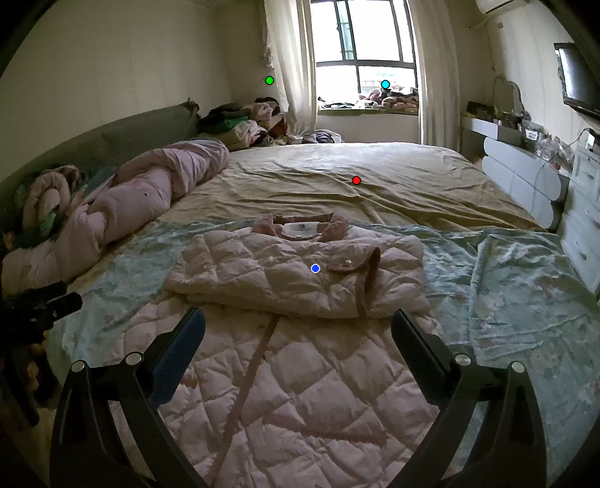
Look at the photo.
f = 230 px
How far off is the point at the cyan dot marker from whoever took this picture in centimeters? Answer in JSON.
{"estimate_cm": 249.5}
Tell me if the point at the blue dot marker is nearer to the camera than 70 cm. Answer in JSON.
{"estimate": true}
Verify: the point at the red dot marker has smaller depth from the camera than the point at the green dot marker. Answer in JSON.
{"estimate": true}
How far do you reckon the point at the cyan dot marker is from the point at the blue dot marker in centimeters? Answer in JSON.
{"estimate_cm": 336.9}
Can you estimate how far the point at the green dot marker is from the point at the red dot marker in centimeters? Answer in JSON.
{"estimate_cm": 235.3}
